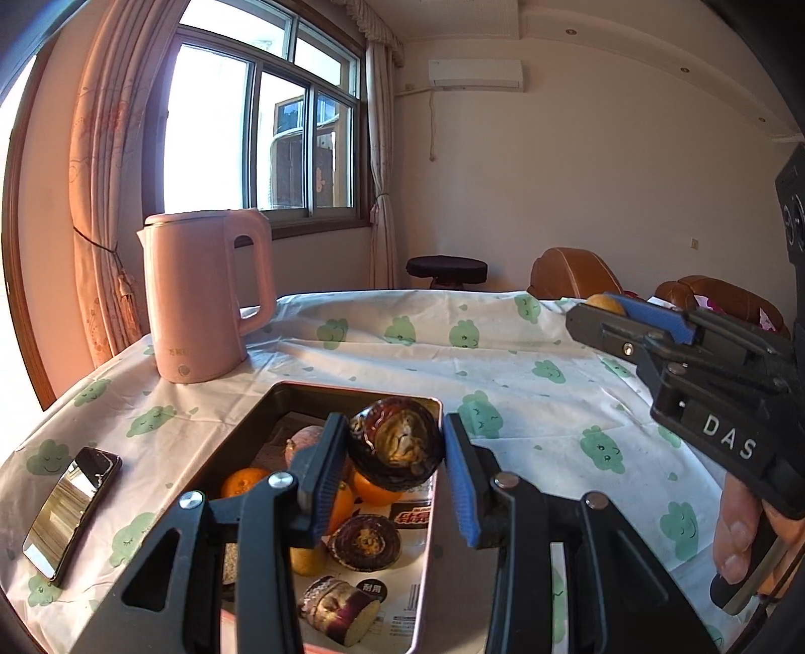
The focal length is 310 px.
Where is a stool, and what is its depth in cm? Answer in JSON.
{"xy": [451, 273], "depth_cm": 203.6}
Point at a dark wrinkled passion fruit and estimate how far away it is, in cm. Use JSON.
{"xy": [395, 445], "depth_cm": 10.2}
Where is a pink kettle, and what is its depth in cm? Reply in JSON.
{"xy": [194, 312], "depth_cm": 31.6}
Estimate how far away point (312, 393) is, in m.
0.27
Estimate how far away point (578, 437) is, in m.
0.25
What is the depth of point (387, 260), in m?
2.35
